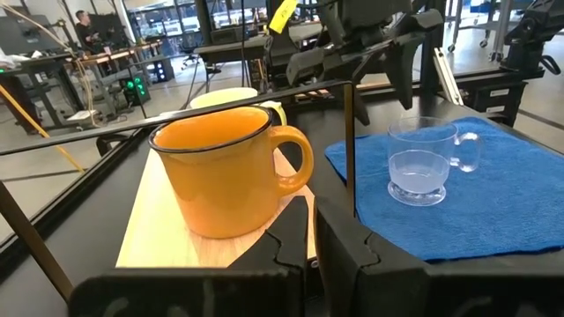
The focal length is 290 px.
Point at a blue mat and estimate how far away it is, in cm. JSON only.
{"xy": [477, 202], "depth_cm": 31.6}
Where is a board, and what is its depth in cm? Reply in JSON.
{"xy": [176, 230], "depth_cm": 27.6}
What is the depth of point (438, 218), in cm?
30.2
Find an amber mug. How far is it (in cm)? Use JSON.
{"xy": [224, 180], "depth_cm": 22.7}
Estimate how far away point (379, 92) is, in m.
0.693
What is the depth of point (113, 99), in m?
3.668
